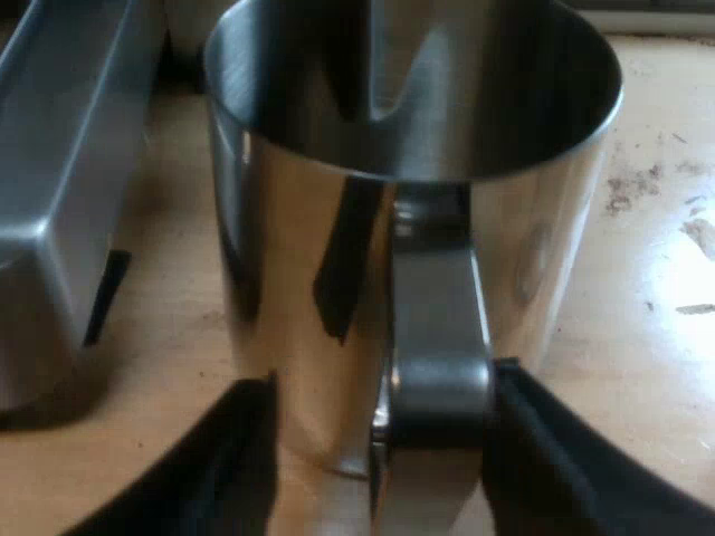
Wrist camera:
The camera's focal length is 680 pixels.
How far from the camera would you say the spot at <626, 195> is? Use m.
0.244 m
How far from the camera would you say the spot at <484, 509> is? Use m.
0.160 m
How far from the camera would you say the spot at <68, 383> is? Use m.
0.179 m
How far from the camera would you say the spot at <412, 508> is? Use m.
0.101 m
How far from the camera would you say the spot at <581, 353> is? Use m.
0.193 m
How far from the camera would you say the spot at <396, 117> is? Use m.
0.167 m
